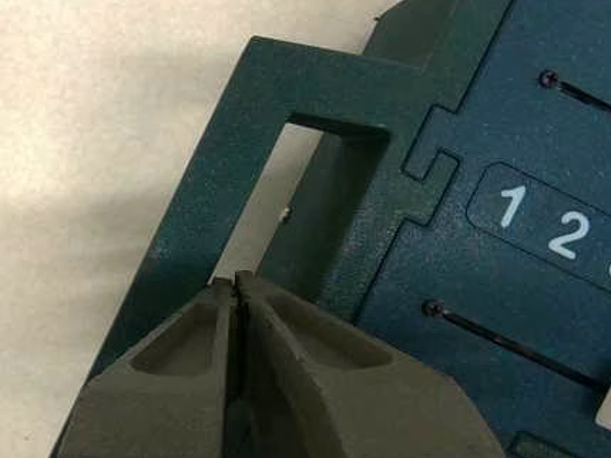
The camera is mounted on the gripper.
Tell me the distance between the camera and the spot at <59, 20>. Answer in mm. Answer in JSON.
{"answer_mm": 200}
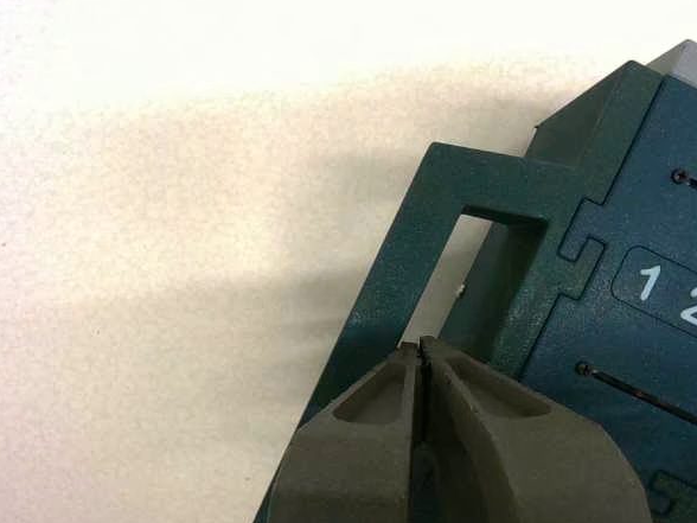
Tell me the distance between the camera and the spot at <660, 362>. Answer in mm. Answer in JSON.
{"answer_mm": 130}
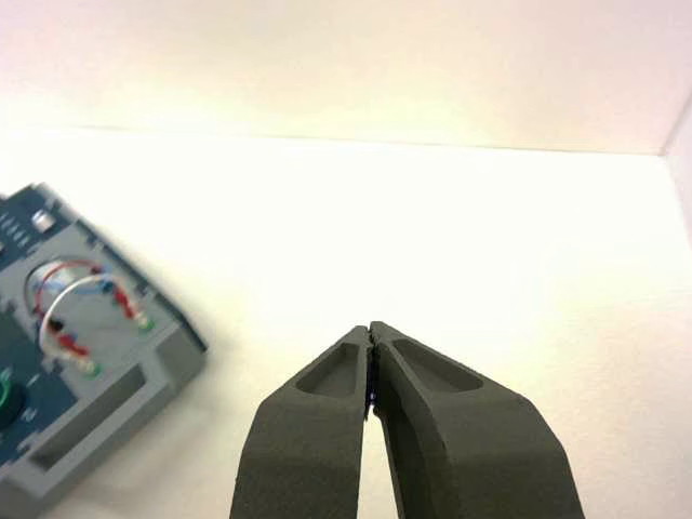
Tell me the distance between the camera and the spot at <406, 26>. Answer in mm. Answer in JSON.
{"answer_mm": 543}
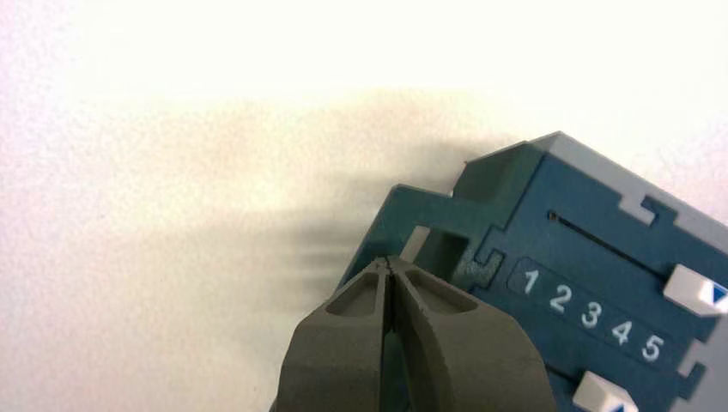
Tell me the distance between the camera and the spot at <322, 384>. Answer in mm. Answer in JSON.
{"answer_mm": 69}
